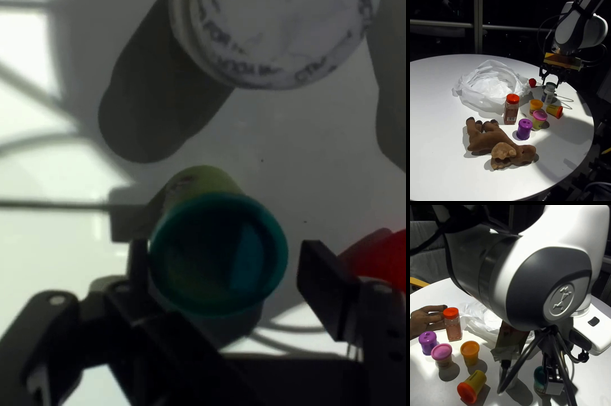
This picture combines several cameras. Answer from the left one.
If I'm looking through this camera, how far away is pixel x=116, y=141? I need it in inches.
7.2 in

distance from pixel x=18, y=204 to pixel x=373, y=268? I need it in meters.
0.172 m

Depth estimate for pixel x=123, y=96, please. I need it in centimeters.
17.6 cm

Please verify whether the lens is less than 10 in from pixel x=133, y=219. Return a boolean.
True

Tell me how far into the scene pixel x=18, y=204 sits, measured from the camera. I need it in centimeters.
19.1 cm

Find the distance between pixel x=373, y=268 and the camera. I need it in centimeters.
20.7 cm

